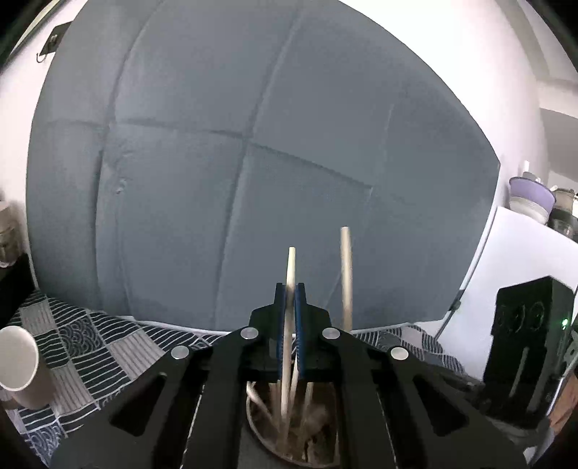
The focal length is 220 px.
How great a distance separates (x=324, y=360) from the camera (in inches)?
2.76

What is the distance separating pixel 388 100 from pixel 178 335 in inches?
20.73

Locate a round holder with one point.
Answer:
[263, 433]

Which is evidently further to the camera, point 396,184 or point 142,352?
point 396,184

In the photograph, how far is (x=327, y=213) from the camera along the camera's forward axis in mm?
327

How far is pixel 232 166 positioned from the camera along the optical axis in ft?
0.86

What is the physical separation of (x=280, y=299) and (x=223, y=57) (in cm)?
28.6

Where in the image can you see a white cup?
[18,364]

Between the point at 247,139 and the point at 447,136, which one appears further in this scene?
the point at 447,136

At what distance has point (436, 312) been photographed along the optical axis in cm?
60.2

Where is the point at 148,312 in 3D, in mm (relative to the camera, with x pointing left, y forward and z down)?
(231, 300, 128)

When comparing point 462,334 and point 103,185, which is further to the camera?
point 462,334

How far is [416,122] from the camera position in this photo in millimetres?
321

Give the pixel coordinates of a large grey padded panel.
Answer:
(252, 144)

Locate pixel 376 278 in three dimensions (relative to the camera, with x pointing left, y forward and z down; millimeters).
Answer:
(-178, 419, 88)

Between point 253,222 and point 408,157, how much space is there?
292mm

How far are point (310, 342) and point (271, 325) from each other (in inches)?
0.69

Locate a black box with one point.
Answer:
(523, 346)

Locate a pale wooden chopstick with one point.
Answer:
(290, 266)

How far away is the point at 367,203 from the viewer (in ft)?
1.13

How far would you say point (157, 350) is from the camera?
267 mm

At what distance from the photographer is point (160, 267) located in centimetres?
28.0
